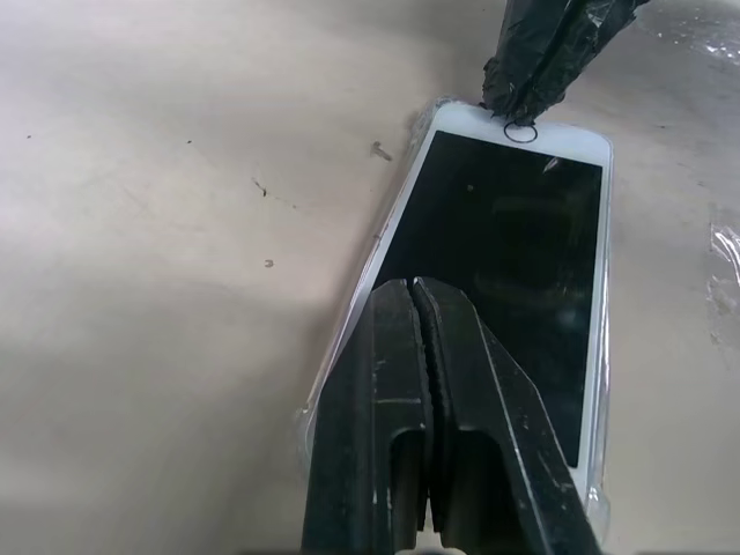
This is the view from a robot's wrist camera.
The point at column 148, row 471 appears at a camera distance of 8.6 cm.
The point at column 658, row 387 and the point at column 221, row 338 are 10.3 cm apart.
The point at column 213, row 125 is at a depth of 13.2 cm.
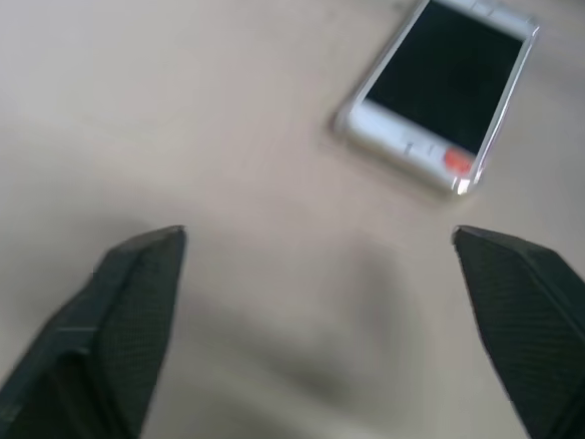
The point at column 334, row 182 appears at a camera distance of 14.4 cm.
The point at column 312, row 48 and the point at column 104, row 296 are 14.8 cm apart.
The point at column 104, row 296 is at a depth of 6.4 cm.
